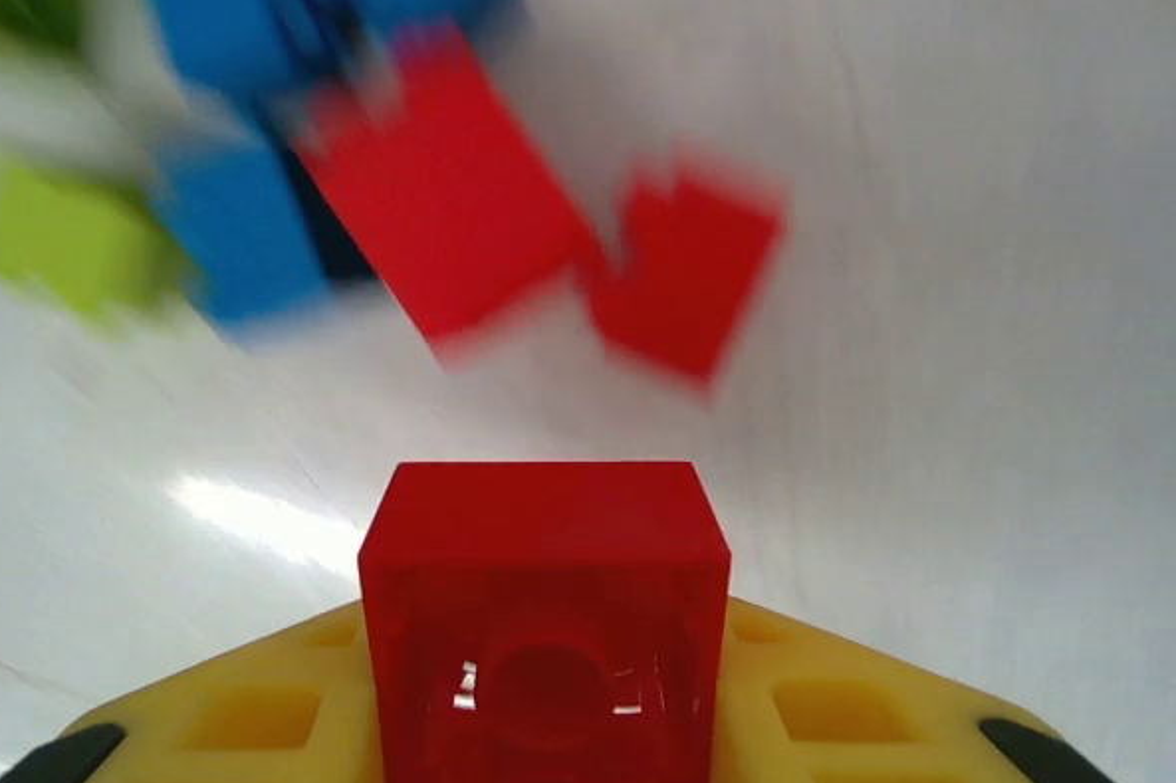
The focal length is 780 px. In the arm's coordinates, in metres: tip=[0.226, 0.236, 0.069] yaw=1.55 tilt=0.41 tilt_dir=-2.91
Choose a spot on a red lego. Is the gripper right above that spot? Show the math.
Red lego: pixel (546, 603)
Where the gripper would land: (544, 639)
Error right in the image ≈ 0.004 m
Error up in the image ≈ 0.015 m
Image right, in the arm's axes = (cos(yaw), sin(yaw)) = (cos(1.55), sin(1.55)) = (0.021, 1.000)
Image up, in the arm's axes = (-sin(yaw), cos(yaw)) = (-1.000, 0.021)
Move = error right × image right + error up × image up = 0.004 × (0.021, 1.000) + 0.015 × (-1.000, 0.021) = (-0.015, 0.004) m
New position = tip + move = (0.226, 0.236) + (-0.015, 0.004) = (0.211, 0.240) m
Length of the move = √((-0.015)² + 0.004²) = 0.016 m
Lined up (within 0.02 m)? 0.016 < 0.02, so yes
